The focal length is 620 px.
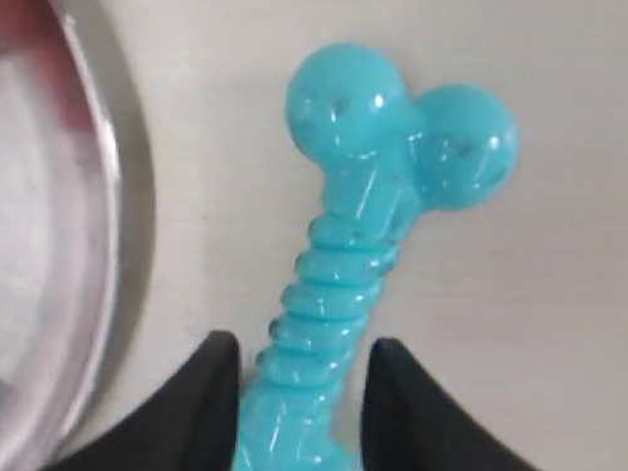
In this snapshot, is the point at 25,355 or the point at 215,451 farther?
the point at 25,355

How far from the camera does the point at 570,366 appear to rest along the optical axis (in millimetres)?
193

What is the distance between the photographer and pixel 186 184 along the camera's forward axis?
0.617ft

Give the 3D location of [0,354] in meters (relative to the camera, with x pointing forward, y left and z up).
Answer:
(0.196, 0.099, -0.038)

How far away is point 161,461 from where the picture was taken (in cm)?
7.1

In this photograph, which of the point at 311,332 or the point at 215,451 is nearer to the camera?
the point at 215,451

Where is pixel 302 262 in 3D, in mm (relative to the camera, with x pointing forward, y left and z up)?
(178, 3, -8)

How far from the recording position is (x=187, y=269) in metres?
0.193

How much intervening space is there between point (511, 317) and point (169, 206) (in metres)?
0.109

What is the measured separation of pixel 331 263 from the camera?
17.2 centimetres

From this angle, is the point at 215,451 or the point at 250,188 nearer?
the point at 215,451

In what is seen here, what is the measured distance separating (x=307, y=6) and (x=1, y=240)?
0.116 m

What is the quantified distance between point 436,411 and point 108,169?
0.426 ft

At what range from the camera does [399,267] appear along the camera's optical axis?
0.190 metres

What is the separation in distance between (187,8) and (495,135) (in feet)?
0.307

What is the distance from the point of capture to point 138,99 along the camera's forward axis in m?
0.183

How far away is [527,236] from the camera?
0.613ft

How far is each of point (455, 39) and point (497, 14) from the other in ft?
0.042

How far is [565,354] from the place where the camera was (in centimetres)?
19.3

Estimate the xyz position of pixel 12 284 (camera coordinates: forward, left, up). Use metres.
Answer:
(0.192, 0.094, -0.015)

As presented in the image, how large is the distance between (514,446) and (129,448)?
15.5cm
